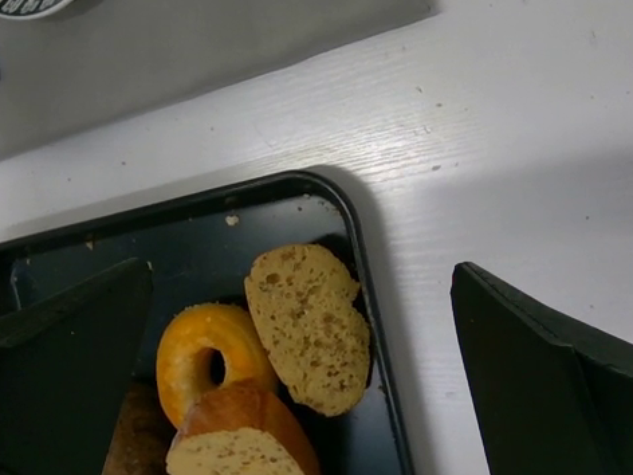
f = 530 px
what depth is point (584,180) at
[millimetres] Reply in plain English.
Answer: The camera is separated from point (584,180) by 260 mm.
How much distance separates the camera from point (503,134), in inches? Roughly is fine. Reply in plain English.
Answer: Point (503,134) has a depth from the camera of 11 in.
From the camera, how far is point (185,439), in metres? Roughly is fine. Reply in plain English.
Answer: From where the picture was taken, point (185,439) is about 0.30 m away.
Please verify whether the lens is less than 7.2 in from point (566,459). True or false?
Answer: True.
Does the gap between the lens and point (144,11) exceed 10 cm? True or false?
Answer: True.
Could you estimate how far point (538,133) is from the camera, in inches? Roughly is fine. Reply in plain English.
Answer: From the lens, point (538,133) is about 10 in away.
